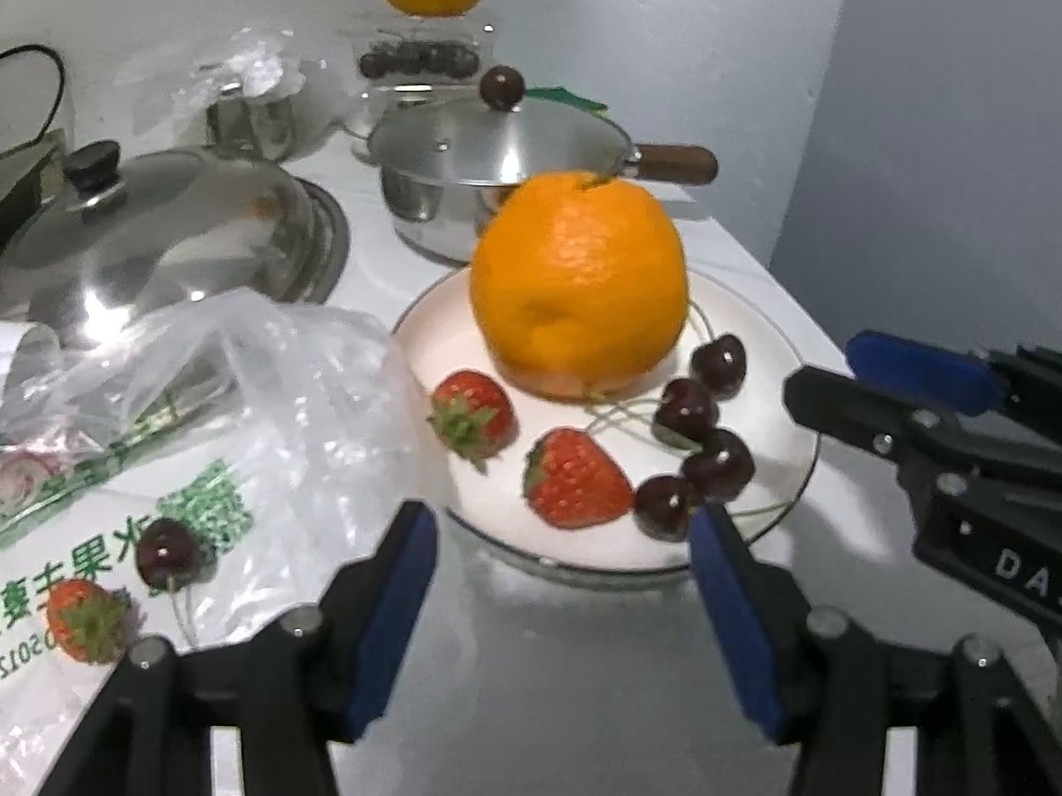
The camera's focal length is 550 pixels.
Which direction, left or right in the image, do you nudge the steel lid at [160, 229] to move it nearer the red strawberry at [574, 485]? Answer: right
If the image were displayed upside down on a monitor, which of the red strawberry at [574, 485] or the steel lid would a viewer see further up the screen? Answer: the red strawberry
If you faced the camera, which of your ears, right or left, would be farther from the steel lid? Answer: left
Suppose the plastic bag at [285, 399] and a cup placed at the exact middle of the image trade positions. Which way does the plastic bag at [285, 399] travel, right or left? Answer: right
